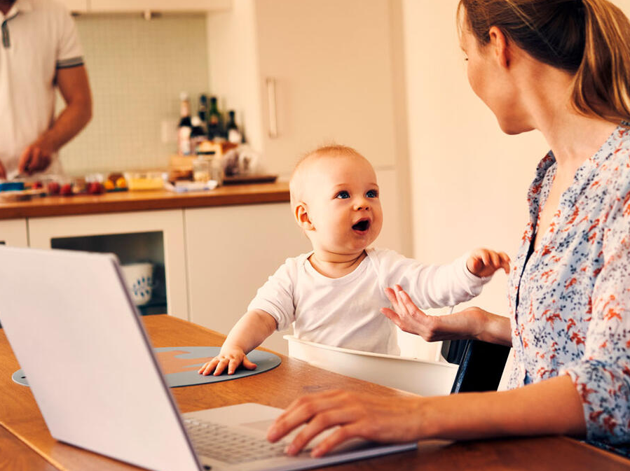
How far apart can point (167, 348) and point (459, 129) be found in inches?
106

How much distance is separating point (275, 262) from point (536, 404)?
225 centimetres

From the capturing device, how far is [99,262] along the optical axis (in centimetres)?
73

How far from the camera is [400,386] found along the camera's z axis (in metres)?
1.28

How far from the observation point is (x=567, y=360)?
1120 millimetres

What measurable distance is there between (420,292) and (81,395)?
982mm

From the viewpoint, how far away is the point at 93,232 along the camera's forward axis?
290 centimetres

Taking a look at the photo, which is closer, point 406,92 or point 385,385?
point 385,385

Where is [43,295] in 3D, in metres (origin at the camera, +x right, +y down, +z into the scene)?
(-0.25, 0.06, 0.85)

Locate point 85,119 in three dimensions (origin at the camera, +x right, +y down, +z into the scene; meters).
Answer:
(-0.92, -0.47, 3.69)

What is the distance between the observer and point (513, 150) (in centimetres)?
358

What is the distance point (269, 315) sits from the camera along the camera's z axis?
1.63 metres

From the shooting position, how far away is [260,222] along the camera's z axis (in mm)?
3073

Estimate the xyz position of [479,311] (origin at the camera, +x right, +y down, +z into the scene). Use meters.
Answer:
(0.27, 0.12, 1.46)

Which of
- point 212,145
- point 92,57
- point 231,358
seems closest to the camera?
point 231,358

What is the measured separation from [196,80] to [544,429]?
4473 mm

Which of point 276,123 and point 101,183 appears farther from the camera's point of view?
point 276,123

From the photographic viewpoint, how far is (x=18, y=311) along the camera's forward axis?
36.6 inches

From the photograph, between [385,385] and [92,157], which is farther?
[92,157]

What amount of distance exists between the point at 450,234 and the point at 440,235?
104mm

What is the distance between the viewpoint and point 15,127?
3.73m

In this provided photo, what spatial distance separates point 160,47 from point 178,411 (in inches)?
178

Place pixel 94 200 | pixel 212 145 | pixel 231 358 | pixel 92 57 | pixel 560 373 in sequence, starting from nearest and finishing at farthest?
pixel 560 373 → pixel 231 358 → pixel 94 200 → pixel 212 145 → pixel 92 57
